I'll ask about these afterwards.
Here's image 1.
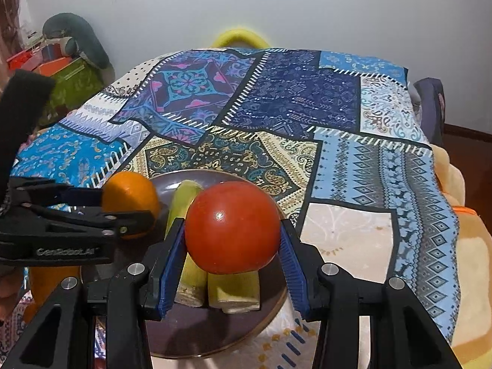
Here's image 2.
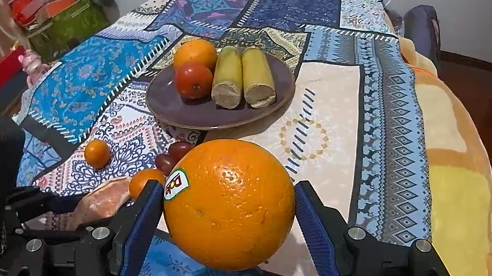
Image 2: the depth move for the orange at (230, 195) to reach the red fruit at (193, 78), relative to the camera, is farther
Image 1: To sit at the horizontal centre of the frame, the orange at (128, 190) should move right.
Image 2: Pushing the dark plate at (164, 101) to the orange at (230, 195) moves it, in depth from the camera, closer
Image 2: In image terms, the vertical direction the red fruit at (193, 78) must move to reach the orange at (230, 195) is down.
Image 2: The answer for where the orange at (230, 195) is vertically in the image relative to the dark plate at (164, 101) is down.
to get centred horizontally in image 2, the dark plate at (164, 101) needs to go right.
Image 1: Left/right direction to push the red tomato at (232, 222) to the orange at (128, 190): left.
